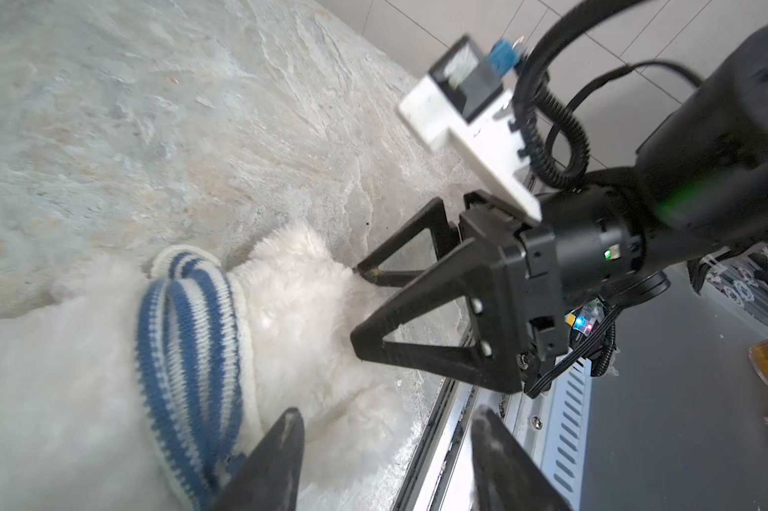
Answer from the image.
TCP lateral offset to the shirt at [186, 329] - left: 9 cm
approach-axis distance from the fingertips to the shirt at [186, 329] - 6 cm
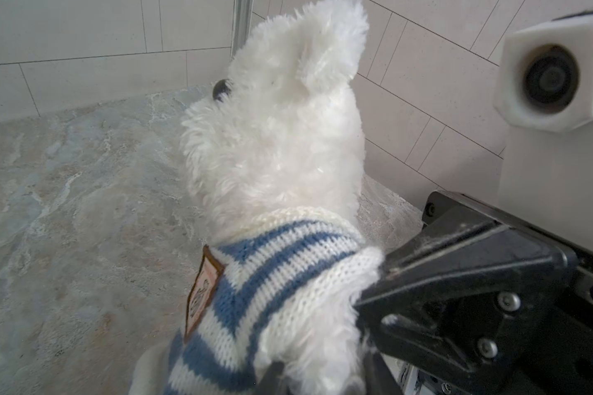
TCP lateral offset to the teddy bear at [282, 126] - left: 2 cm
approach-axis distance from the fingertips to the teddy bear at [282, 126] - 6 cm
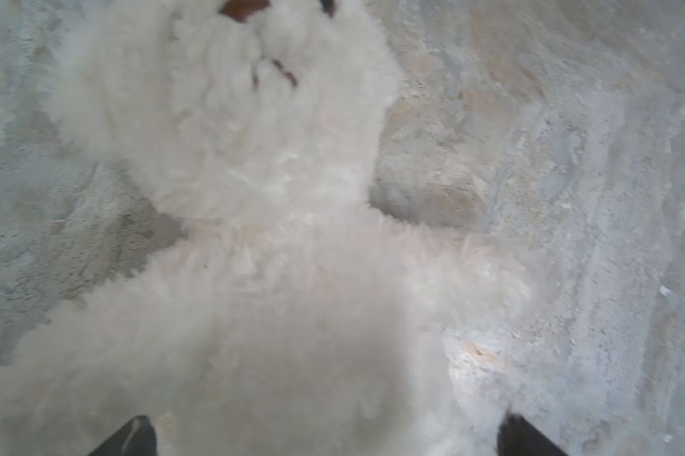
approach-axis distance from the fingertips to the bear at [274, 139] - 5 cm
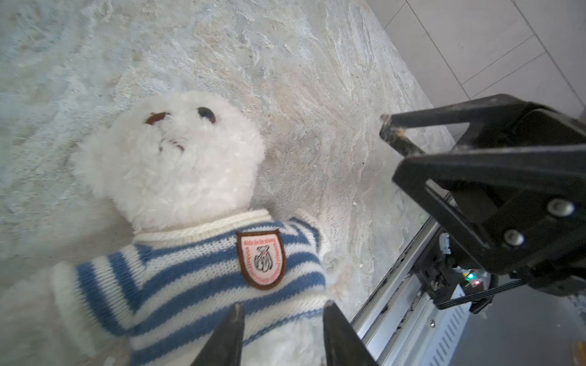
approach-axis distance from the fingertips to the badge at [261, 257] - 4 cm
